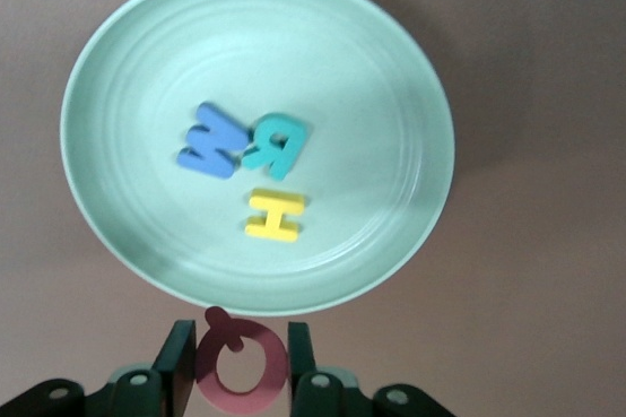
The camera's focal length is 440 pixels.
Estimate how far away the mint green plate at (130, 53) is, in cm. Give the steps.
Physical size ~ 19.4 cm
Opposite edges: (60, 141), (453, 141)
Size in the image = 453 - 60 = 393 px
Depth = focal length * physical size / size in the image = 440 * 19.4 / 393 = 21.7 cm
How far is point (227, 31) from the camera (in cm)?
20.8
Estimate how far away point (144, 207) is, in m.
0.264
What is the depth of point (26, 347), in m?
0.360
